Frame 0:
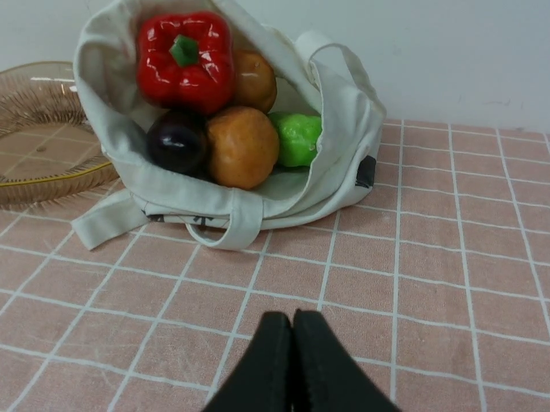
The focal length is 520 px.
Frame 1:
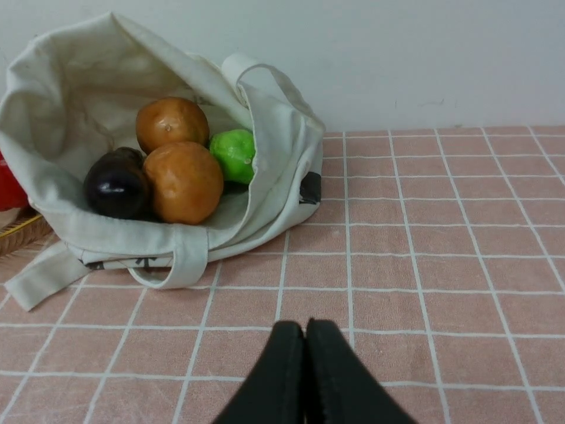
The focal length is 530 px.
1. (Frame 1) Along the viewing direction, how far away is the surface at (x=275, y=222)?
39.0 cm
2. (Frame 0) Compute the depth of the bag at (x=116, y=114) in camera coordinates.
36.5 cm
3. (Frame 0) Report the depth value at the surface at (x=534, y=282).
35.7 cm
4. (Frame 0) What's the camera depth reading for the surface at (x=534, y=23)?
48.1 cm
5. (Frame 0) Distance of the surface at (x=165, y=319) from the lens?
31.3 cm
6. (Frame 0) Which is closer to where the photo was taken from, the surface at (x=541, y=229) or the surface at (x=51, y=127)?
the surface at (x=541, y=229)
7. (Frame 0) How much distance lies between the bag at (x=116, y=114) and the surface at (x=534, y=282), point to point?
31.1 cm
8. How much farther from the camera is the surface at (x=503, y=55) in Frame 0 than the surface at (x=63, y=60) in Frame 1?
12.8 cm
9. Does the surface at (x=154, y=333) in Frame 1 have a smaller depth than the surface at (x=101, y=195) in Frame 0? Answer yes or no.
yes
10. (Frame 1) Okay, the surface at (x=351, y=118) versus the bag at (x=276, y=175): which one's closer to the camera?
the bag at (x=276, y=175)
